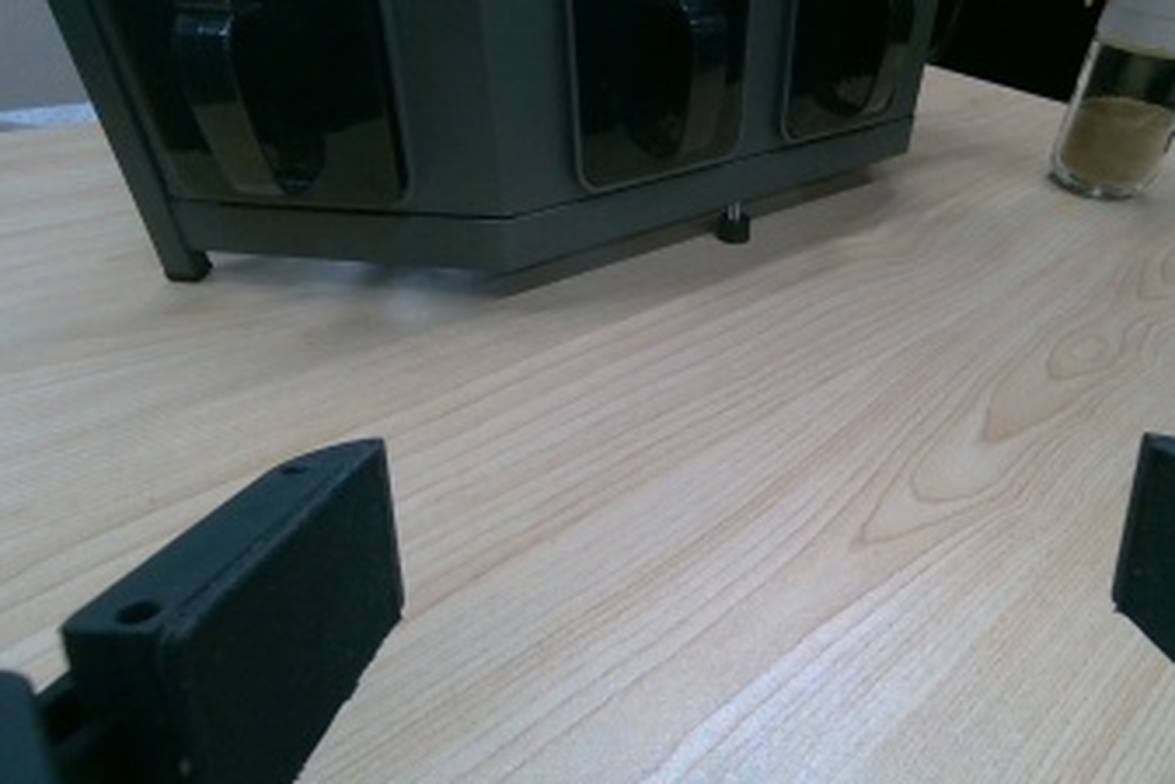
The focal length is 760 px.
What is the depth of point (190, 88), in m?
0.234
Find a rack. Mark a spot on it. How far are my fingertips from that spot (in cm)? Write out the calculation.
Where the fingertips would meet: at (741, 470), depth ≈ 11.4 cm
Rack: at (461, 158), depth ≈ 27.3 cm
Ahead = object depth - fingertip depth = 27.3 - 11.4 = 15.9 cm
Right of the fingertips ≈ -8.7 cm
Down from the fingertips ≈ -10.2 cm
Straight-line distance = √(ahead² + right² + down²) = √(15.9² + (-8.7)² + (-10.2)²) = 20.8 cm
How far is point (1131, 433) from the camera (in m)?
0.271
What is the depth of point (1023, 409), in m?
0.280
